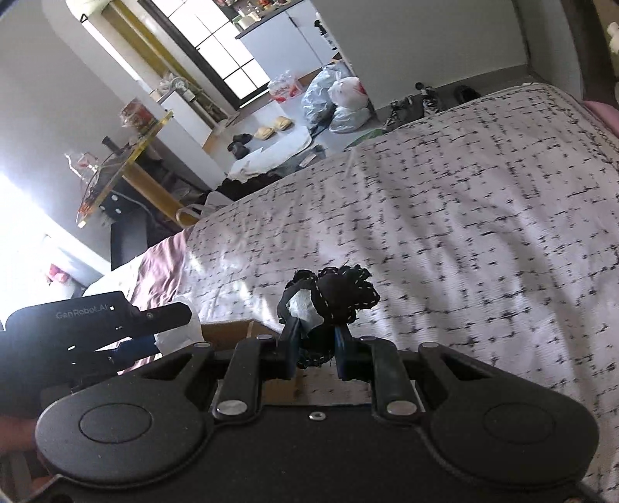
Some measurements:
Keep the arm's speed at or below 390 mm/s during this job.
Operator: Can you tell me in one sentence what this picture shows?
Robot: A black gripper holds a dark, frilly-looking item over a bed covered with a pale, dark-patterned sheet, with a cluttered room behind it.
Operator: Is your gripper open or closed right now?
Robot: Closed on a dark, frilly item.
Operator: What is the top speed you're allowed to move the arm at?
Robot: The arm may move at up to 390 mm/s.
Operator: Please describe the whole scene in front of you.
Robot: My black gripper is in the foreground, holding a black, frilly item with a pale patch above a bed with a pale, dark-patterned sheet. Beyond the bed, the floor has shoes and filled plastic bags on it, and there is a bright paned window or glass door. A second black gripper is partly visible at the left, near an open cardboard box.
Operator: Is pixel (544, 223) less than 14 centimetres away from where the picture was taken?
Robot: no
